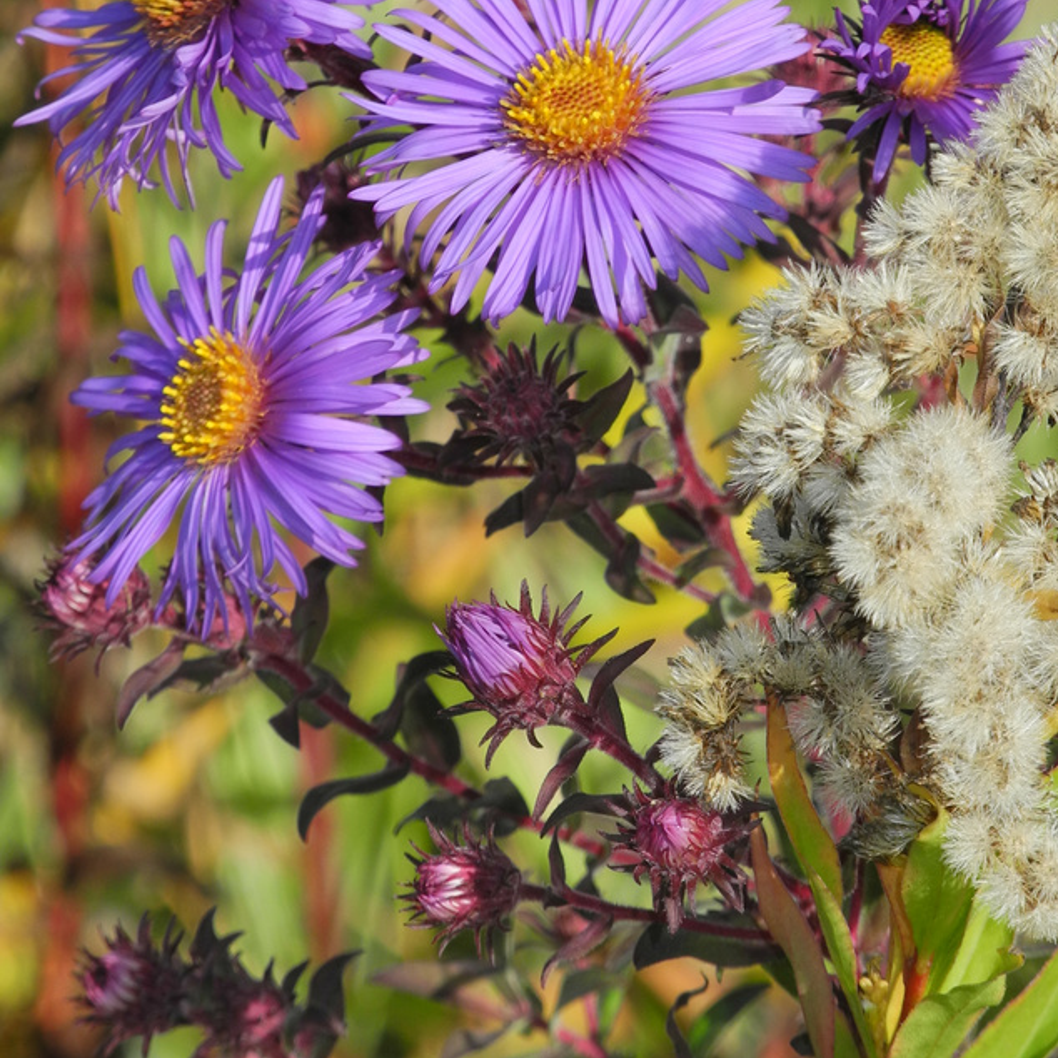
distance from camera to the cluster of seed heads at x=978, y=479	18 cm.
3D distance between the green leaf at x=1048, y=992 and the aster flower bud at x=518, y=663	5 cm.
